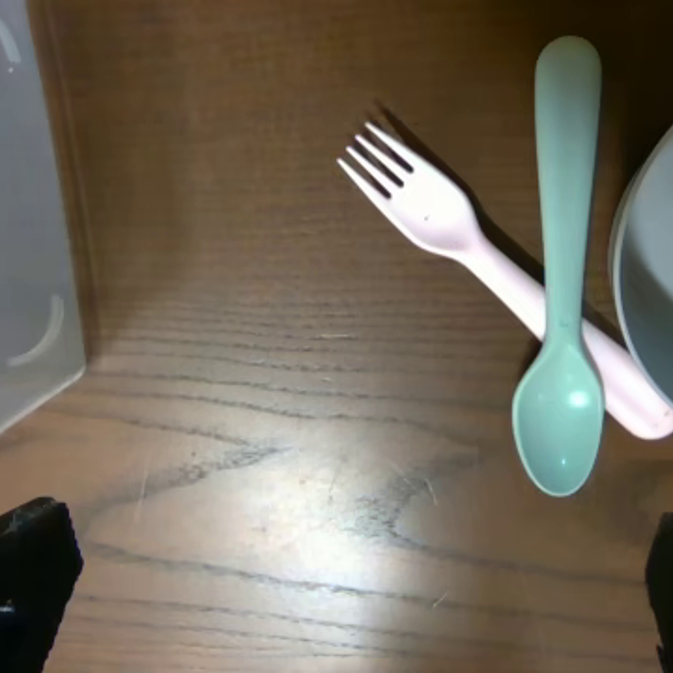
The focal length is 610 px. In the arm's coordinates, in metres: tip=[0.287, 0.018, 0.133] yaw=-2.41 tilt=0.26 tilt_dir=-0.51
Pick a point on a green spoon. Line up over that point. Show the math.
Green spoon: pixel (559, 391)
Going straight down, the gripper lands at: (387, 353)
Offset right in the picture ≈ 0.065 m
Offset up in the picture ≈ -0.010 m
Picture right, in the arm's axes = (cos(yaw), sin(yaw)) = (cos(-2.41), sin(-2.41)) = (-0.744, -0.668)
Picture up, in the arm's axes = (-sin(yaw), cos(yaw)) = (0.668, -0.744)
Move = offset right * picture right + offset up * picture up = 0.065 * (-0.744, -0.668) + (-0.010) * (0.668, -0.744) = (-0.055, -0.036) m
Target = tip + move = (0.287, 0.018) + (-0.055, -0.036) = (0.232, -0.018) m
Distance to move = sqrt((-0.055)^2 + (-0.036)^2) = 0.066 m
Lined up before moving (within 0.02 m)? 0.066 >= 0.02, so no
